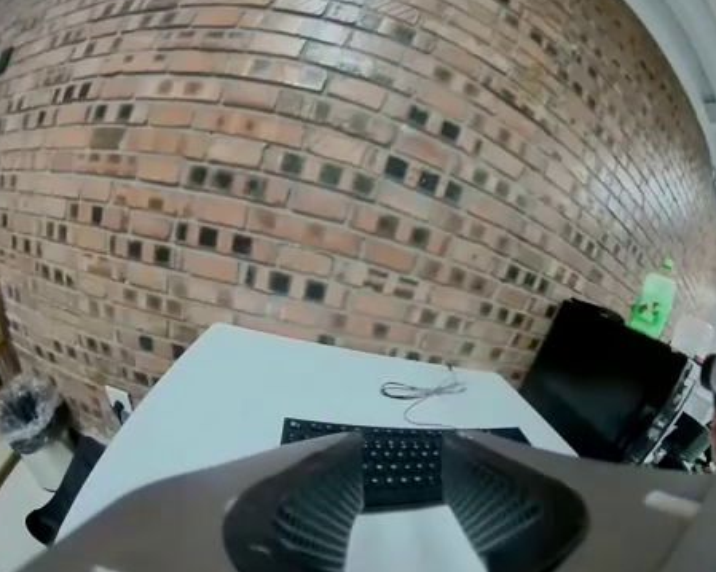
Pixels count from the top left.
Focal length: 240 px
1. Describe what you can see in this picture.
A black keyboard with a cable lies on a white table against a brick wall, with a lined bin on the left, a large black box-like object and a green bottle on the right, and gripper fingers in the foreground.
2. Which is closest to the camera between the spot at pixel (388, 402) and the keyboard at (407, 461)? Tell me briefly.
The keyboard at (407, 461) is closest.
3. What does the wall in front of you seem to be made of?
Brick and mortar
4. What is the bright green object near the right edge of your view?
It looks like a green plastic bottle.
